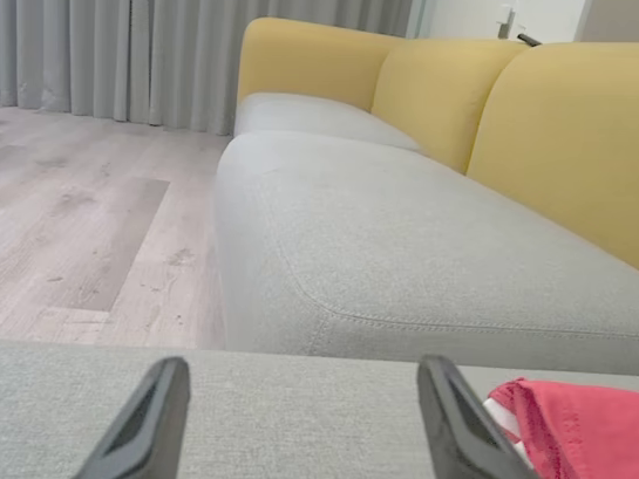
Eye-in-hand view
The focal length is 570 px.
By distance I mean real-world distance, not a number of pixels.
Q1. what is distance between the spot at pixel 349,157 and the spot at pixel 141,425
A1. around 1.14 m

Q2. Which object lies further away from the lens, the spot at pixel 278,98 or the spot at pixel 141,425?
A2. the spot at pixel 278,98

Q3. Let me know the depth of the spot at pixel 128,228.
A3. around 1.69 m

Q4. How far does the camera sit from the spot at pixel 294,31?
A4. around 2.79 m

